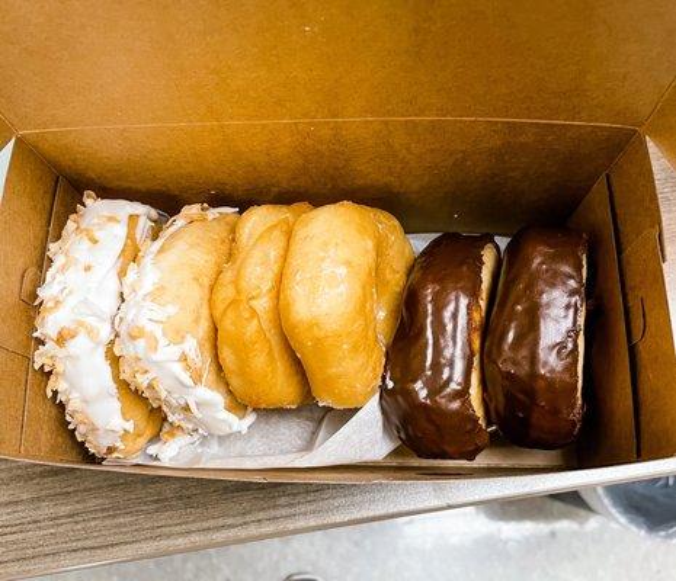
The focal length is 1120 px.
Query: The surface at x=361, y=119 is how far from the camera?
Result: I'd say 40.4 cm.
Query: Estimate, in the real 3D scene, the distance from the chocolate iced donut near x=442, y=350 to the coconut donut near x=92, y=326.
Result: Approximately 12.7 cm.
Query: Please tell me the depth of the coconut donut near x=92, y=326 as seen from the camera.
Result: Somewhere near 40.8 cm.
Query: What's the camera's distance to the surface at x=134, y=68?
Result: 38.9 cm, roughly.
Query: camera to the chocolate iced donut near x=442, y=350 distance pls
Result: Looks like 39.2 cm.
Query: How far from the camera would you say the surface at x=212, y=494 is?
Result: 41.9 cm.
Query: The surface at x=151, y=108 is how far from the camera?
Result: Close to 40.4 cm.
